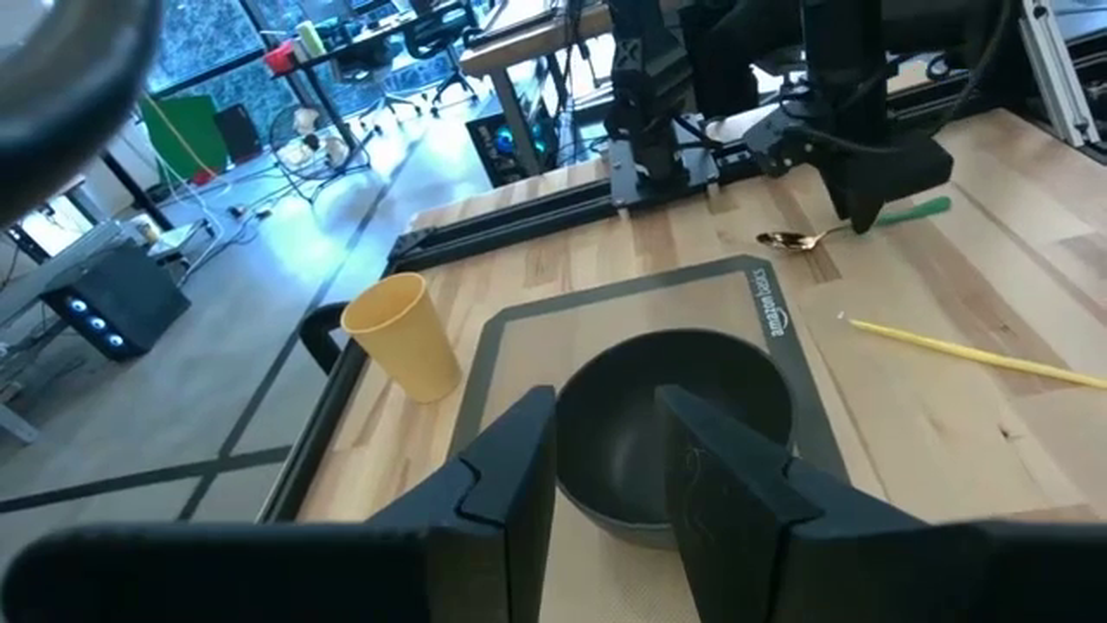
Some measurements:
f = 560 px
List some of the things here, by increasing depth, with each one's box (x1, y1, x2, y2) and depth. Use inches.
gray baking mat: [451, 256, 848, 623]; 14.0 in
black bowl: [555, 329, 792, 547]; 15.6 in
yellow cup: [341, 273, 462, 403]; 18.7 in
black computer tower: [467, 71, 559, 187]; 98.8 in
black computer tower: [42, 242, 190, 362]; 113.5 in
red object: [265, 40, 294, 76]; 149.1 in
black office chair: [334, 40, 422, 133]; 156.6 in
black fan: [268, 106, 349, 182]; 161.0 in
green panel: [140, 95, 228, 180]; 176.7 in

